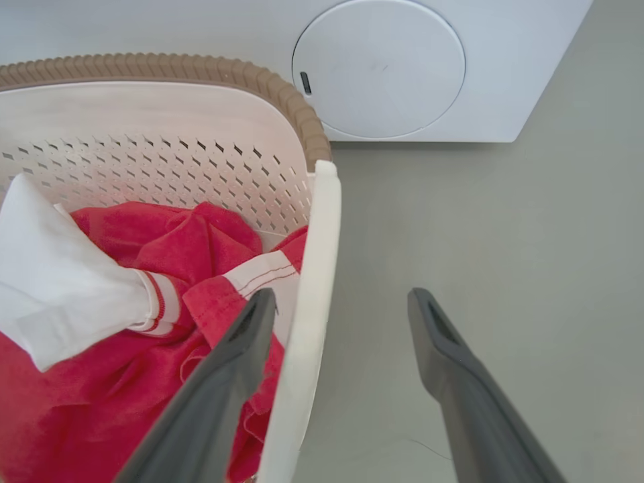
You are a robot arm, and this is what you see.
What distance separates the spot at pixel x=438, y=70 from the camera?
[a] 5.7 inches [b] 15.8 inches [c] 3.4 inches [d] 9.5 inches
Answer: [d] 9.5 inches
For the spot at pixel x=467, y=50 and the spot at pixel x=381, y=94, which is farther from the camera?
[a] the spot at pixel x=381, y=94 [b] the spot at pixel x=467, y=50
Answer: [a] the spot at pixel x=381, y=94
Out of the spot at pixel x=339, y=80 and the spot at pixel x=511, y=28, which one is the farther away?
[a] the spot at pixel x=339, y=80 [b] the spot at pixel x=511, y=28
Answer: [a] the spot at pixel x=339, y=80
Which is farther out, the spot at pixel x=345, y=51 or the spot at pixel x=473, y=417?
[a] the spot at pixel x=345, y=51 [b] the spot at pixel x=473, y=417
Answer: [a] the spot at pixel x=345, y=51
